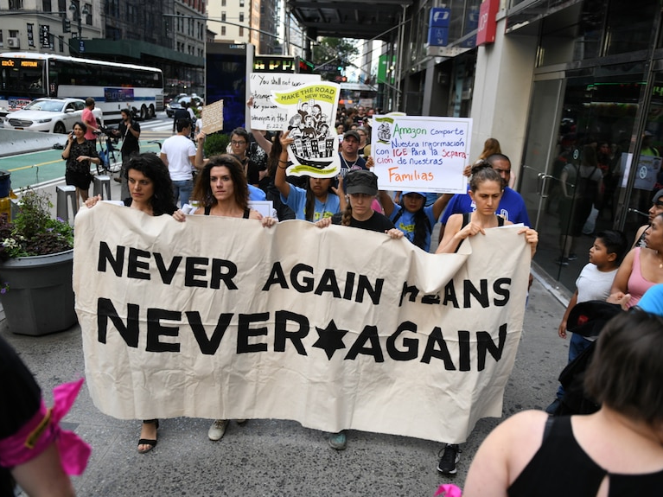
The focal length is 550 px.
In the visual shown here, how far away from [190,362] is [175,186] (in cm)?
579

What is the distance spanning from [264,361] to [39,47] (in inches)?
2342

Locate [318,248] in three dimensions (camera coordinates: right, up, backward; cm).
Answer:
(-8, 0, -344)

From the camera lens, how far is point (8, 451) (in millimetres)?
1248

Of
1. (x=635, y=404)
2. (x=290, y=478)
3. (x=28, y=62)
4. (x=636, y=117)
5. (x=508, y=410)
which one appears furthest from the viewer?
(x=28, y=62)

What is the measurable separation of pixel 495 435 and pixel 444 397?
6.74 feet

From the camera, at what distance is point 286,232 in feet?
11.4

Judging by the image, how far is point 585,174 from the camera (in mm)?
7157

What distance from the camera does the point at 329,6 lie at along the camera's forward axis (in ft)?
77.2

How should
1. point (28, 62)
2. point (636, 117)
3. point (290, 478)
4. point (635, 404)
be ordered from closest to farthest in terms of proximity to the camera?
point (635, 404), point (290, 478), point (636, 117), point (28, 62)

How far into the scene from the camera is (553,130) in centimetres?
861

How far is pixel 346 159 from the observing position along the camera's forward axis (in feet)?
22.1

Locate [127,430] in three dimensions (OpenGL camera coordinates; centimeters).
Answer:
(-136, -122, -366)

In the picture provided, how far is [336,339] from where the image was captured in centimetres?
345

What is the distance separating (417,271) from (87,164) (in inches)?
287

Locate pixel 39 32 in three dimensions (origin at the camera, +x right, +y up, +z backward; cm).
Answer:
(-2778, 2055, -5192)

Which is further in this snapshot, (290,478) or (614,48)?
(614,48)

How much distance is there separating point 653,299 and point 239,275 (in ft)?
7.27

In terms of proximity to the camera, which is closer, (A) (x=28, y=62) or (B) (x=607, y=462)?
(B) (x=607, y=462)

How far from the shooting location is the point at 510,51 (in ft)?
31.3

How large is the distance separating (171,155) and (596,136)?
6.05 meters

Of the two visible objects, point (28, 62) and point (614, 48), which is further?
point (28, 62)

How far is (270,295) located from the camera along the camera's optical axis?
11.4ft
